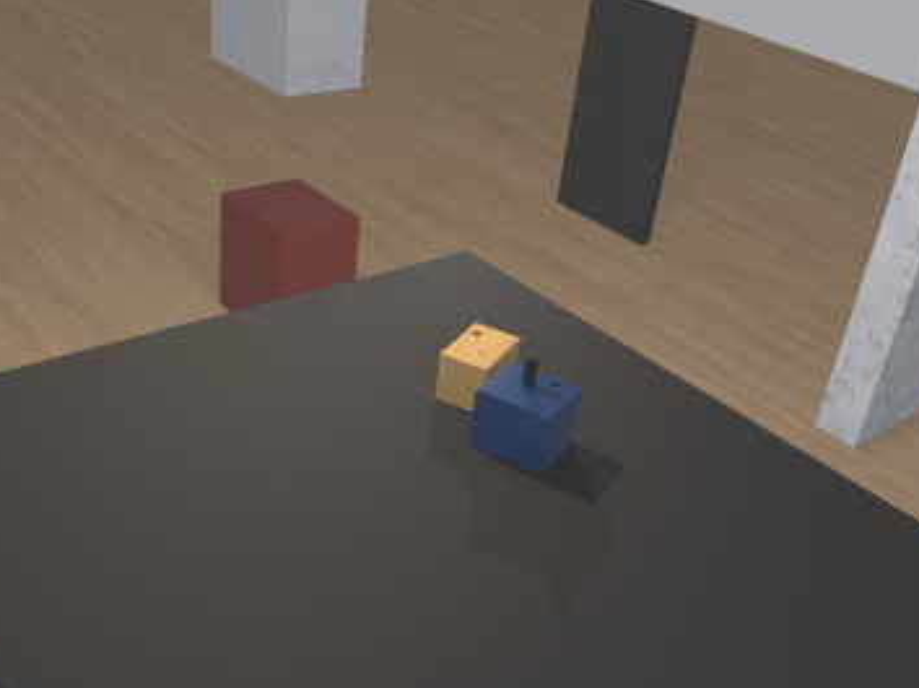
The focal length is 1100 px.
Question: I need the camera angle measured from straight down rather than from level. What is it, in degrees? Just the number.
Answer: 61

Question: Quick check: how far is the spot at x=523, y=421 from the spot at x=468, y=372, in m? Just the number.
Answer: 0.106

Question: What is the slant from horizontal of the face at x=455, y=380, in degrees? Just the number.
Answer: 90

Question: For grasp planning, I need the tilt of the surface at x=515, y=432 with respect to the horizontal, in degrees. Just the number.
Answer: 90

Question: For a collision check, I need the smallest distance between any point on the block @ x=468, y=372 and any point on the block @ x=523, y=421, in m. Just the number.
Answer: 0.017

